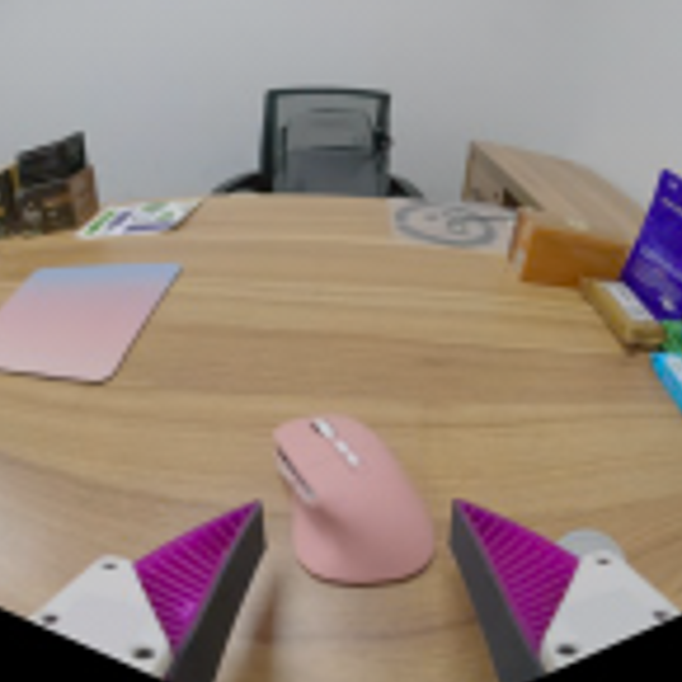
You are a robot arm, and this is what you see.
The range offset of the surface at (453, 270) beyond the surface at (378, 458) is 25.1 cm.
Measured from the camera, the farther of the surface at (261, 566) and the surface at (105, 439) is the surface at (105, 439).
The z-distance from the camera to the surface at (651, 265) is 42.4 cm.
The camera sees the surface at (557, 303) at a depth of 44.4 cm.
